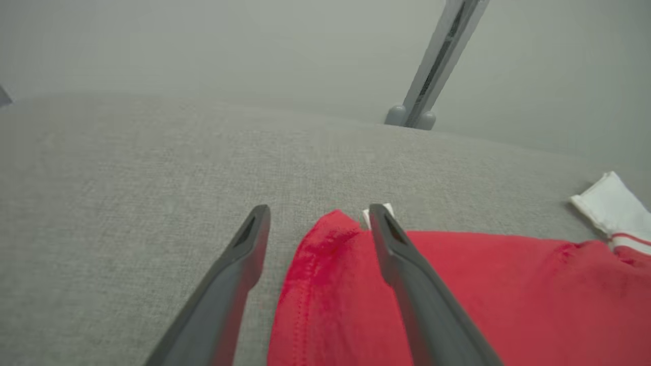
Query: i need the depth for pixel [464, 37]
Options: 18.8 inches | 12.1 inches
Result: 18.8 inches
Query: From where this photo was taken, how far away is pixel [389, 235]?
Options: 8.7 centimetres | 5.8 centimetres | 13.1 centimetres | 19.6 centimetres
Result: 8.7 centimetres
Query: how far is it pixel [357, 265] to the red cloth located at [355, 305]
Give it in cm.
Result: 2.1 centimetres
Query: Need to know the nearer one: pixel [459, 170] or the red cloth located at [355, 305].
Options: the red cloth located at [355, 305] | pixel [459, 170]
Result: the red cloth located at [355, 305]
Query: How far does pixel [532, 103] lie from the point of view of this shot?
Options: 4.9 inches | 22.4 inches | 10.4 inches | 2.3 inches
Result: 22.4 inches
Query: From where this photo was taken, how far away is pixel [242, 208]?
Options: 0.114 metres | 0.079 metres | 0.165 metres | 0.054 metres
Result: 0.165 metres
